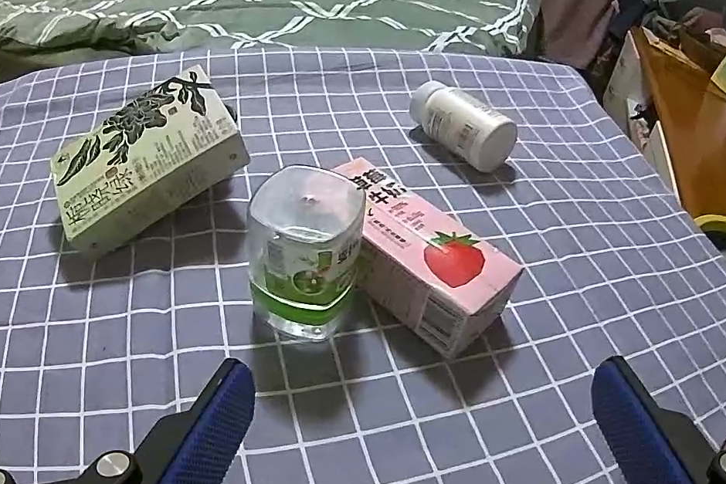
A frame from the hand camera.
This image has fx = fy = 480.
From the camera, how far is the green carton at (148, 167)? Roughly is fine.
about 23 centimetres
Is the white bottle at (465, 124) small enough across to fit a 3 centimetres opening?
no
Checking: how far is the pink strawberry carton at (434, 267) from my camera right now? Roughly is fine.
about 23 centimetres
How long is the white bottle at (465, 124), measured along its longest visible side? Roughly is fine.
about 9 centimetres
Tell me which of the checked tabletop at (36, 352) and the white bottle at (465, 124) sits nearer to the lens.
the checked tabletop
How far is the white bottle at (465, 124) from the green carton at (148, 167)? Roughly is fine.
about 22 centimetres
